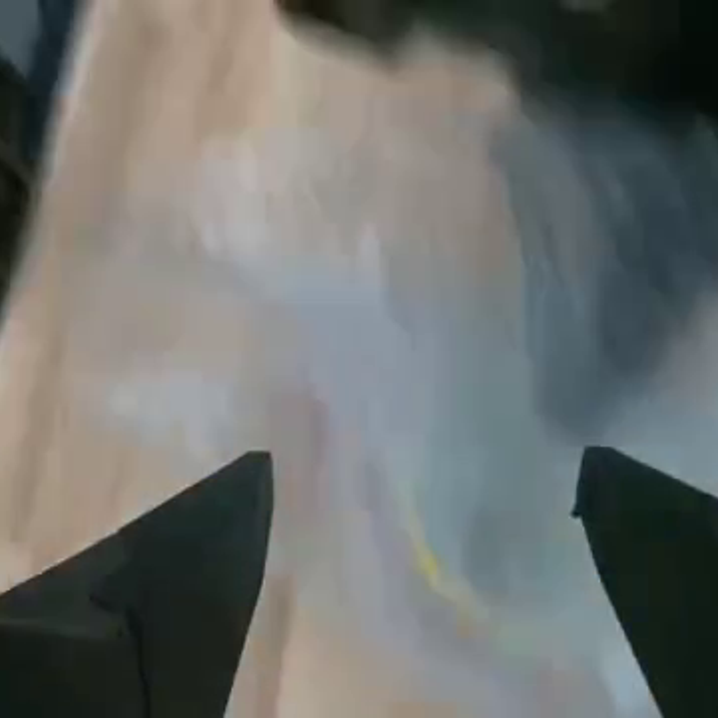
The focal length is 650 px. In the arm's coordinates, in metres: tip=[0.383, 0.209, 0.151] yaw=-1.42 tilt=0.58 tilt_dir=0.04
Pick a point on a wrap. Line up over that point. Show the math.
Wrap: pixel (381, 300)
Spot straight below the gripper: (358, 490)
Error right in the picture ≈ 0.009 m
Error up in the picture ≈ 0.082 m
Picture right, in the arm's axes = (cos(yaw), sin(yaw)) = (cos(-1.42), sin(-1.42)) = (0.150, -0.989)
Picture up, in the arm's axes = (-sin(yaw), cos(yaw)) = (0.989, 0.150)
Move = error right * picture right + error up * picture up = 0.009 * (0.150, -0.989) + 0.082 * (0.989, 0.150) = (0.082, 0.003) m
New position = tip + move = (0.383, 0.209) + (0.082, 0.003) = (0.465, 0.212) m
Distance to move = sqrt(0.082^2 + 0.003^2) = 0.082 m
Lined up before the move (within 0.02 m)? 0.082 >= 0.02, so no
